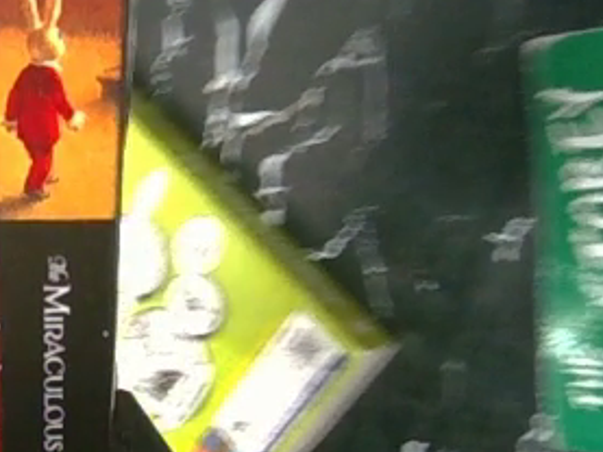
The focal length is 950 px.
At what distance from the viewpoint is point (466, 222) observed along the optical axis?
36.2 cm

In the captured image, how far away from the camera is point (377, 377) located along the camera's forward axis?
38.8cm

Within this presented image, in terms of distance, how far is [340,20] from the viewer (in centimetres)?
38.2

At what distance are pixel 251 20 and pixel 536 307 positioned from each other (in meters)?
0.16

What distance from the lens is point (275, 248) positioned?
15.41 inches

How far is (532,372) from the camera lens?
0.35 m

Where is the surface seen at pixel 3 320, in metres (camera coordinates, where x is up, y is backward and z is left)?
(-0.010, -0.094, 0.031)

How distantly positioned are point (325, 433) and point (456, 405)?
6.0cm

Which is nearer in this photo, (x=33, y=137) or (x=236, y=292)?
(x=33, y=137)

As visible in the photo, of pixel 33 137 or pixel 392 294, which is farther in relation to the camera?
pixel 392 294

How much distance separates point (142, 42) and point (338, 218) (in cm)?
12.9

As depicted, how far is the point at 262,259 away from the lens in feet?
1.25

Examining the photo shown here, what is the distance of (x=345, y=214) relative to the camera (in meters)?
0.39

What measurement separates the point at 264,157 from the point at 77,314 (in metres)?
0.32

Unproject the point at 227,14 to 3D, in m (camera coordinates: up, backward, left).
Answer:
(0.090, -0.411, 0.033)

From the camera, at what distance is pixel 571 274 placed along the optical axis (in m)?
0.32

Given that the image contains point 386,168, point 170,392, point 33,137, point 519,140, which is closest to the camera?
point 33,137

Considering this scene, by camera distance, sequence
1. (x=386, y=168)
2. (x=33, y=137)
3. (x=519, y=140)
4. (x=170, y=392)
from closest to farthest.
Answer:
(x=33, y=137) < (x=519, y=140) < (x=386, y=168) < (x=170, y=392)

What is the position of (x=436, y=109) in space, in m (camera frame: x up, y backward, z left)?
(0.041, -0.365, -0.045)

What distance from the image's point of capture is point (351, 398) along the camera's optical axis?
0.39 m

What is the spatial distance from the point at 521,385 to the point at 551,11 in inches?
4.99

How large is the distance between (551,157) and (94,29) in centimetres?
24.9
